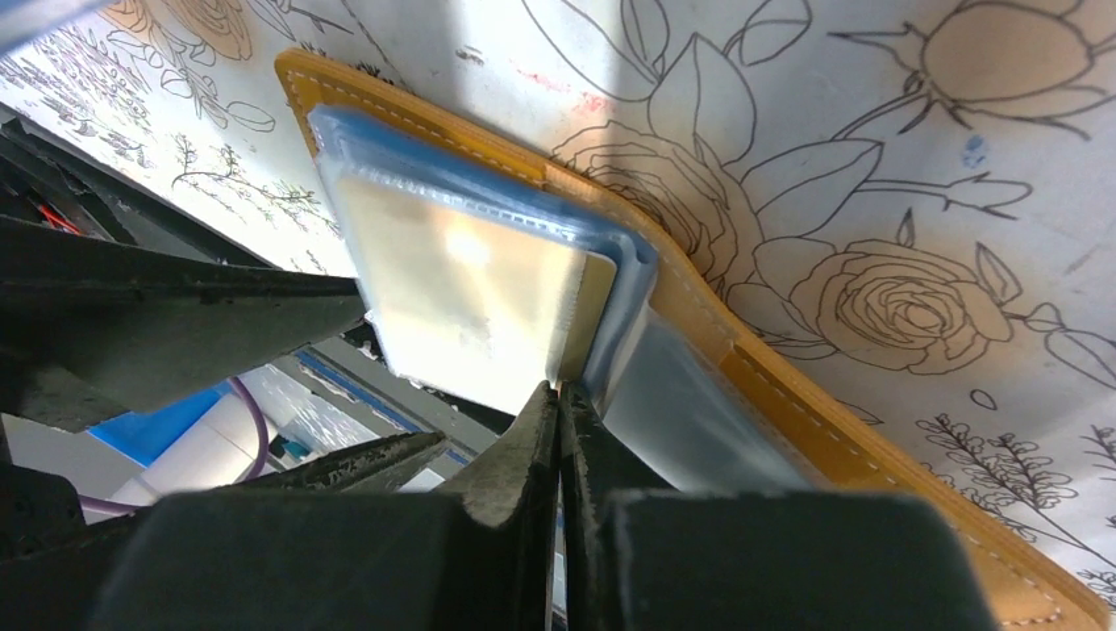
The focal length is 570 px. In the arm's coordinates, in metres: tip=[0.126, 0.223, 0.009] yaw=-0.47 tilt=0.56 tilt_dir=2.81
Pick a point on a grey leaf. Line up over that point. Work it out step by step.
Grey leaf: at (1002, 285)
Spot straight below the gripper: (572, 374)
Error right in the picture ≈ 0.063 m
Error up in the picture ≈ 0.076 m
Picture right, in the arm's axes = (cos(yaw), sin(yaw)) = (cos(-0.47), sin(-0.47)) = (0.892, -0.453)
Picture up, in the arm's axes = (-sin(yaw), cos(yaw)) = (0.453, 0.892)
Move = error right · picture right + error up · picture up = 0.063 · (0.892, -0.453) + 0.076 · (0.453, 0.892) = (0.091, 0.039) m
New position = tip + move = (0.126, 0.223) + (0.091, 0.039) = (0.217, 0.262) m
Distance to move = √(0.091² + 0.039²) = 0.099 m
Lined up before moving (within 0.02 m)? 0.099 ≥ 0.02, so no
